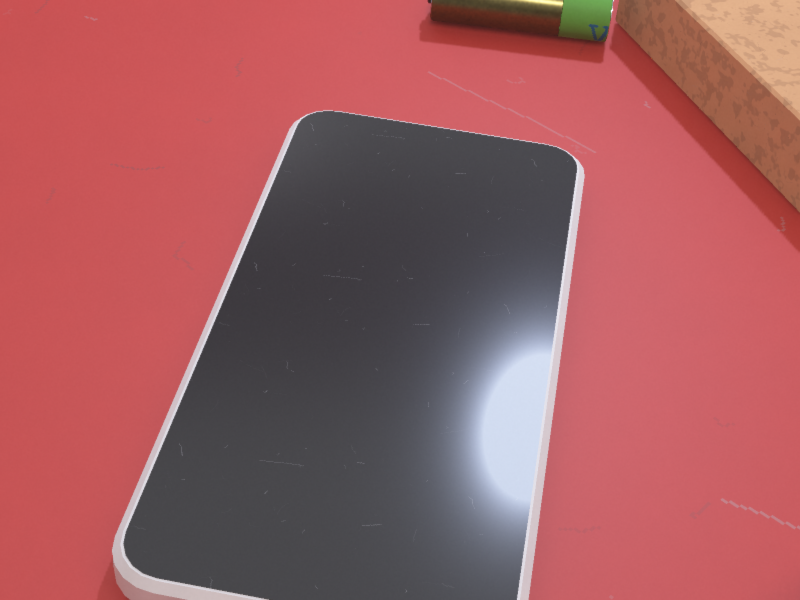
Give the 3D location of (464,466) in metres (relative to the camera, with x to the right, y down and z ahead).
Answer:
(0.012, 0.031, 0.258)

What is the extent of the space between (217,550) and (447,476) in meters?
0.045

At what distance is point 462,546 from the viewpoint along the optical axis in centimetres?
24.4

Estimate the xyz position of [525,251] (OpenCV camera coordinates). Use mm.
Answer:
(28, -11, 307)

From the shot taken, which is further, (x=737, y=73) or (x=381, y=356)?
(x=737, y=73)

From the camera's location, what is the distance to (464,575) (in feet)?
0.784

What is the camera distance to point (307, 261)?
0.299m

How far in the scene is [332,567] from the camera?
0.782 feet

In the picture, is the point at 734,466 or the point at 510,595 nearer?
the point at 510,595

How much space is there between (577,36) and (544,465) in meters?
0.167

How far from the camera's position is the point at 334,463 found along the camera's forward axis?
256mm

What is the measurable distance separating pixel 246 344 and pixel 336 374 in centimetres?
2.0

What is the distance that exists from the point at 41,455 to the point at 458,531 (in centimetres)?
8.1

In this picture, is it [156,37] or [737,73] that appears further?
[156,37]

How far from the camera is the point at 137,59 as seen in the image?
0.370 m

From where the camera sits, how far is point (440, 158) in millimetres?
331

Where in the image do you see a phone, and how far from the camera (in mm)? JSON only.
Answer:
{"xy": [369, 378], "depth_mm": 274}

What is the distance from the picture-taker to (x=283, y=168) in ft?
1.063
